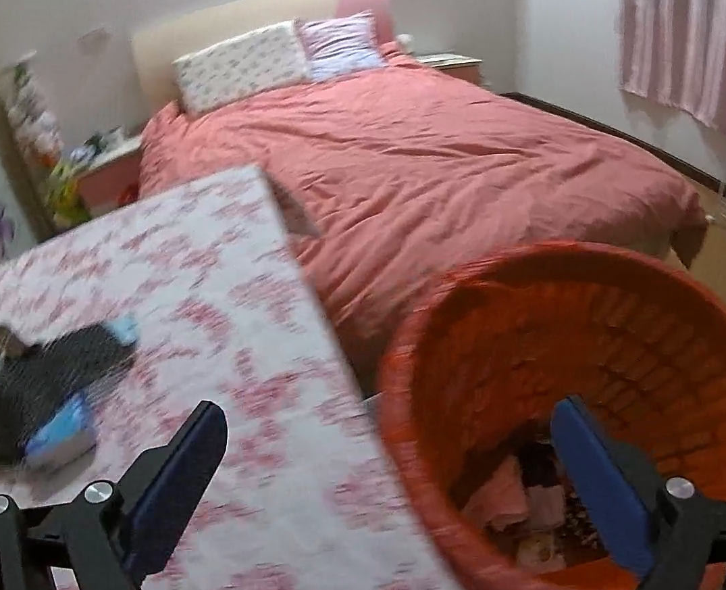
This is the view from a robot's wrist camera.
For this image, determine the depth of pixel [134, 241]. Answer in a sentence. The distance from the camera to pixel [134, 241] is 0.39 m.
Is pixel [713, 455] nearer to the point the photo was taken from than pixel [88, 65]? Yes.
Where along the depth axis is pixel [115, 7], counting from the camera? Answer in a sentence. The distance between the lens and pixel [115, 7] is 1.49 m.
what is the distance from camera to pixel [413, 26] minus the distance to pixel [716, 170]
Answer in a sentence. Depth-wise, pixel [413, 26] exceeds pixel [716, 170] by 0.66 m.
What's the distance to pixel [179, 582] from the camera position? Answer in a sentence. From the viewpoint of this photo, pixel [179, 582] is 0.15 m away.
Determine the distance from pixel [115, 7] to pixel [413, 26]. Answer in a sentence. Going straight from pixel [115, 7] to pixel [413, 26] covers 1.78 m.
